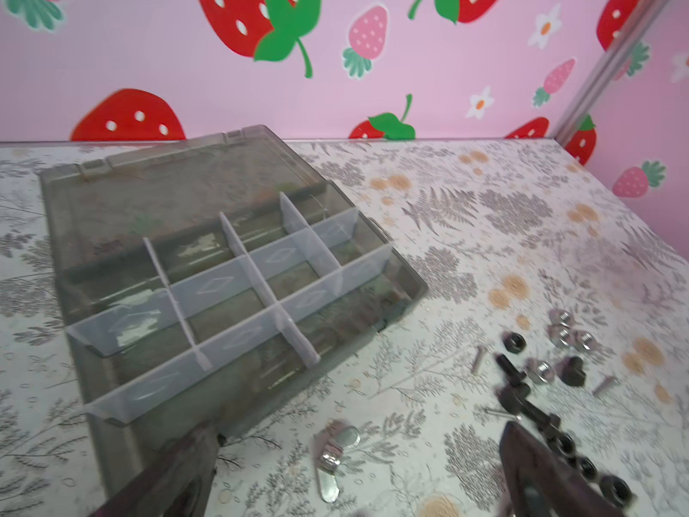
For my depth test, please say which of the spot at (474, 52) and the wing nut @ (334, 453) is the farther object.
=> The spot at (474, 52)
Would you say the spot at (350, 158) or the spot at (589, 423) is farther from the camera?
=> The spot at (350, 158)
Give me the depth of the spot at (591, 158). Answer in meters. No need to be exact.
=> Roughly 0.63 meters
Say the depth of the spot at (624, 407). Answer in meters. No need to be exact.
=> Roughly 0.29 meters
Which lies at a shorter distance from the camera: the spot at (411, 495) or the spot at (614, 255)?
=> The spot at (411, 495)
